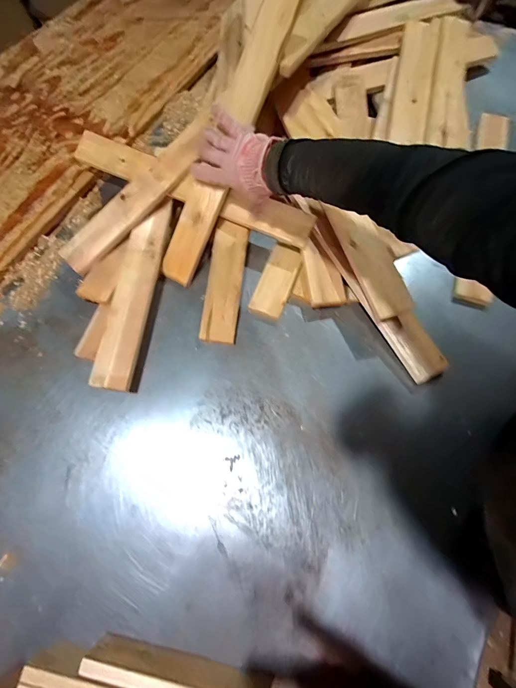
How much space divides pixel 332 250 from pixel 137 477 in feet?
1.61

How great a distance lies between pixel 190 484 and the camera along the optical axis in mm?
466

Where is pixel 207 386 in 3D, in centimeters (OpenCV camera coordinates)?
(-8.3, 7.0, 51.7)

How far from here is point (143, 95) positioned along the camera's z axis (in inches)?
29.40

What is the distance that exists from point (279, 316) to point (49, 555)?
0.49 metres

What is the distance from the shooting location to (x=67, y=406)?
1.661 feet

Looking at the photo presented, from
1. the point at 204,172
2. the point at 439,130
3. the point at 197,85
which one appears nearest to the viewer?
the point at 204,172

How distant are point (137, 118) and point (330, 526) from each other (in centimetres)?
90.7

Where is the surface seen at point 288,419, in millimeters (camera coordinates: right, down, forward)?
(48, 120, 496)

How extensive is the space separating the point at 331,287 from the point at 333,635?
0.50 metres

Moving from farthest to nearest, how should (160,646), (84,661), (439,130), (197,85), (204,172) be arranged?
1. (197,85)
2. (439,130)
3. (204,172)
4. (160,646)
5. (84,661)

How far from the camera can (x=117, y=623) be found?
409 millimetres

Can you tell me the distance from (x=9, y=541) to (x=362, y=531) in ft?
1.64

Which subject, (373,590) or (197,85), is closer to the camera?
(373,590)

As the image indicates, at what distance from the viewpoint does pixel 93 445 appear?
48.3cm

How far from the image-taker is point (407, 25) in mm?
702

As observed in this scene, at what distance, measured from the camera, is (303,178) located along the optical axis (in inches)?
14.21

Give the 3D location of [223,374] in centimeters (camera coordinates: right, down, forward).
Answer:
(-5.9, 5.1, 52.6)

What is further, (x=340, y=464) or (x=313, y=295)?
(x=313, y=295)

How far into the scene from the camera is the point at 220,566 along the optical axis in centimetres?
42.6

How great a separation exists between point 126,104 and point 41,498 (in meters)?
0.83

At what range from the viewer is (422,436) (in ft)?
1.60
